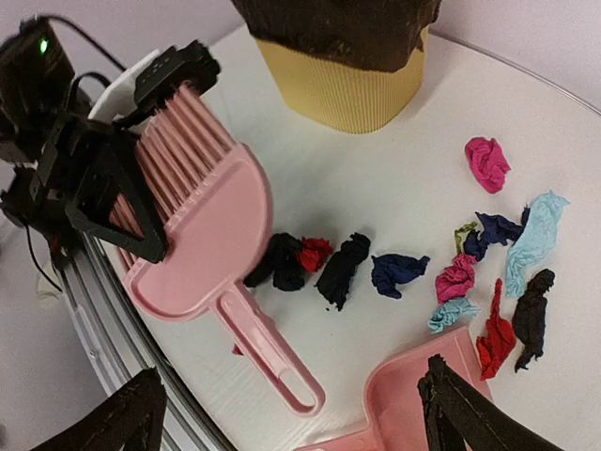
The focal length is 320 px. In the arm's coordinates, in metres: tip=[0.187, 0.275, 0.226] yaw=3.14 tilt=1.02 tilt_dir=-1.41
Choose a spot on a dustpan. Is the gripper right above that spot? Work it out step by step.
Dustpan: pixel (394, 409)
Where the gripper would land: (328, 392)
Error right in the picture ≈ 0.038 m
Error up in the picture ≈ -0.020 m
Picture right, in the arm's axes = (cos(yaw), sin(yaw)) = (cos(3.14), sin(3.14)) = (-1.000, 0.002)
Picture up, in the arm's axes = (-sin(yaw), cos(yaw)) = (-0.002, -1.000)
Move = error right × picture right + error up × picture up = 0.038 × (-1.000, 0.002) + (-0.020) × (-0.002, -1.000) = (-0.038, 0.020) m
Goal = tip + move = (0.187, 0.275) + (-0.038, 0.020) = (0.149, 0.295) m
Distance to move = √((-0.038)² + 0.020²) = 0.043 m
Lined up (within 0.02 m)? 0.043 ≥ 0.02, so no
